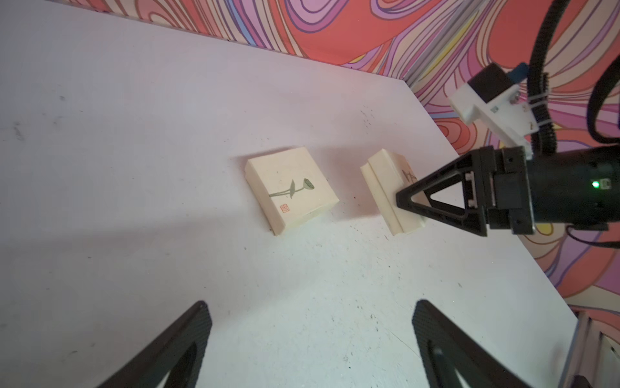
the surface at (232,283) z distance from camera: 21 cm
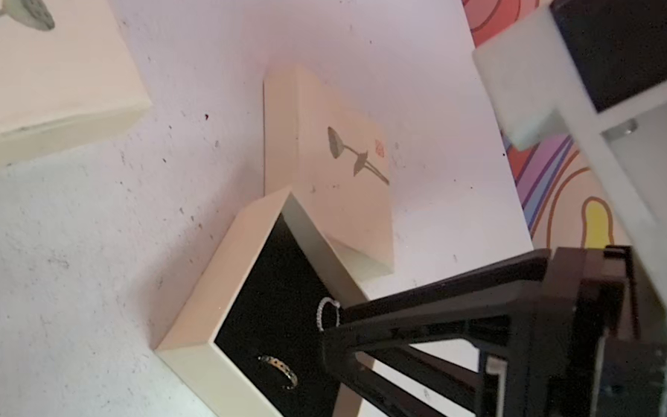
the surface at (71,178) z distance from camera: 17 cm
